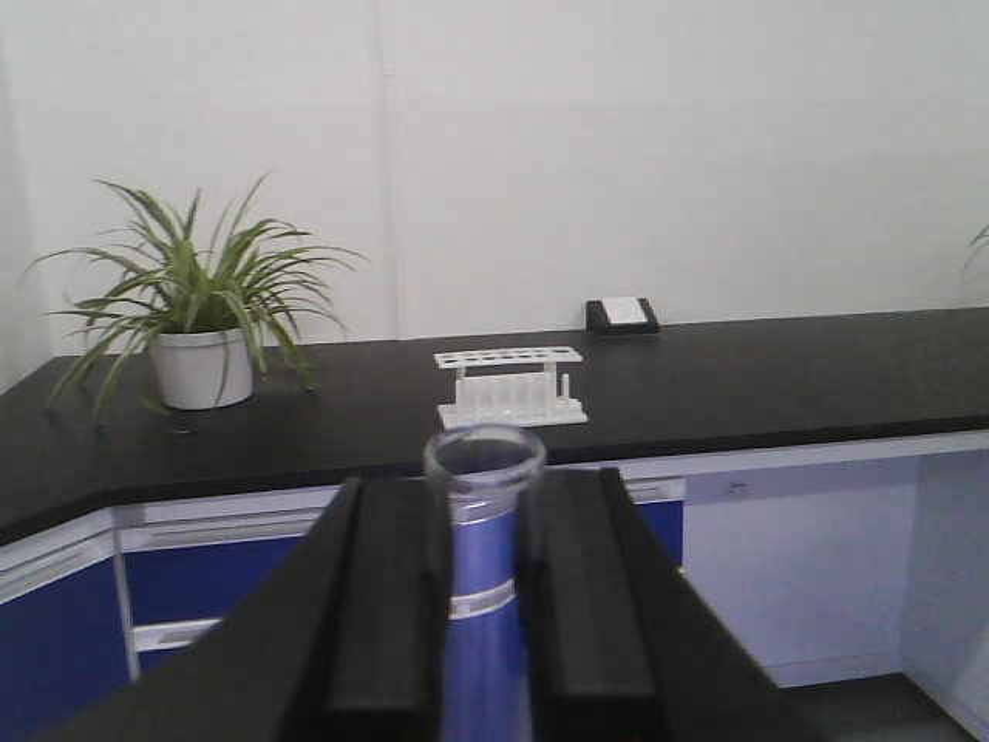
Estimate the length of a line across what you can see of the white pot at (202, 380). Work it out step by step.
Physical size ~ 12.6 cm
Endpoints: (199, 333), (204, 409)
Apparent size = sqrt((204 - 199)**2 + (409 - 333)**2) = 76 px
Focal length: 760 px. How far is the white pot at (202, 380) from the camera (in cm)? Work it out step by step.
Depth = focal length * physical size / apparent size = 760 * 12.6 / 76 = 126.0 cm
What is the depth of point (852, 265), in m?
1.857
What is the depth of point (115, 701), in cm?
6.4
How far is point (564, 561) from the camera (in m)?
0.086
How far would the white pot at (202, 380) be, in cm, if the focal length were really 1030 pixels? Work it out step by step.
Depth = focal length * physical size / apparent size = 1030 * 12.6 / 76 = 170.8 cm
